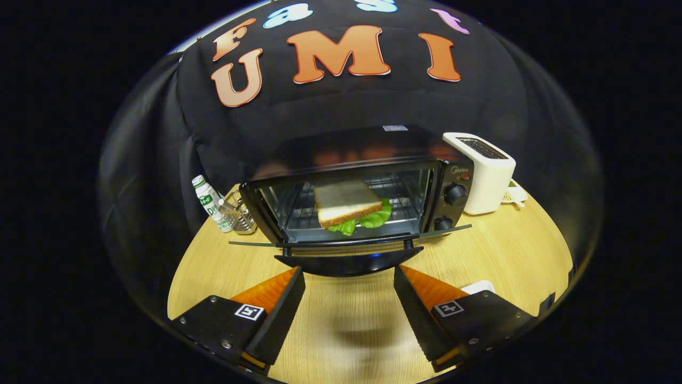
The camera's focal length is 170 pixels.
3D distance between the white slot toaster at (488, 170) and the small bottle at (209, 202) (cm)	62
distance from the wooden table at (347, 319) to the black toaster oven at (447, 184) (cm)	26
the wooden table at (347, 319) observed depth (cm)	20
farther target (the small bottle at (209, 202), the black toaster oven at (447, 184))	small bottle
